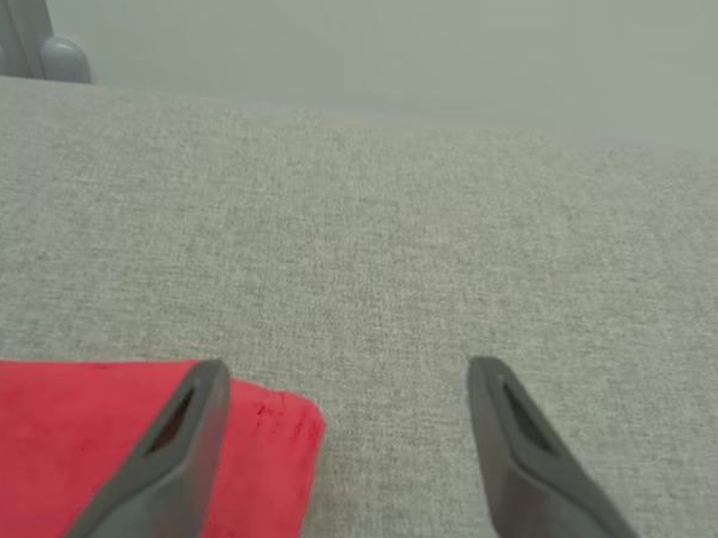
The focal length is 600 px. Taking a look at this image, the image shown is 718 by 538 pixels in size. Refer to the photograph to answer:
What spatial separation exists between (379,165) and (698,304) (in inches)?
5.46

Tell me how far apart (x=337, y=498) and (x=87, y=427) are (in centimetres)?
6.5

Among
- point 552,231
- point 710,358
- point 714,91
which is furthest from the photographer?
point 714,91

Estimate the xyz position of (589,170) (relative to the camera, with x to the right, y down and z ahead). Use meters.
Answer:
(0.111, -0.047, 0.299)

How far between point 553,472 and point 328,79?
20.26 inches

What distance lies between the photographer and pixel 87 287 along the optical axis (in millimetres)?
184

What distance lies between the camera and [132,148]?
0.246m

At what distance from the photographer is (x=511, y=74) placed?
557mm

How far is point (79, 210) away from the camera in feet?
0.691

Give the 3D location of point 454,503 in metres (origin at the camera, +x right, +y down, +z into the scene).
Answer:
(0.025, 0.062, 0.154)

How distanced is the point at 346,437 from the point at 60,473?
73mm

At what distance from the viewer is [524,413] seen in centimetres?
9.4

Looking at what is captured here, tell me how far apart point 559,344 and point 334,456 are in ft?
0.300

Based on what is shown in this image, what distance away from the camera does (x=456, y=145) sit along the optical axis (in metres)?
0.295

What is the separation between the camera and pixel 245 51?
534 mm

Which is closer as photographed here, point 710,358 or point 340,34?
point 710,358

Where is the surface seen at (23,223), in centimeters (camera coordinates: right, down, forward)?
(-11.6, -1.6, 20.1)

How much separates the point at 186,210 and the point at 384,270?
0.077m

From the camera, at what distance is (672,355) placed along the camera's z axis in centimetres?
21.2

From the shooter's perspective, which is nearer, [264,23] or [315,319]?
[315,319]

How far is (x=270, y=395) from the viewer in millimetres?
158

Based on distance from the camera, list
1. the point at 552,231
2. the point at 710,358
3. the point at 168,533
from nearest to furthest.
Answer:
the point at 168,533, the point at 710,358, the point at 552,231

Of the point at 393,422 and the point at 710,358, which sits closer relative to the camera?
the point at 393,422
